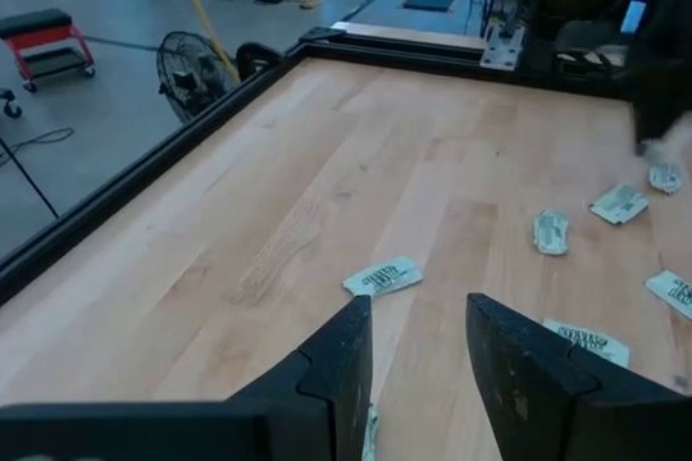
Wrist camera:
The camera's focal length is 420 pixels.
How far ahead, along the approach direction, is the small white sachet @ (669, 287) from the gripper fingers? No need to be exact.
around 20 centimeters
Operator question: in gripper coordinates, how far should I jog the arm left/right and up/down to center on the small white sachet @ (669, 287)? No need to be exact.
right: 22 centimeters, then down: 10 centimeters
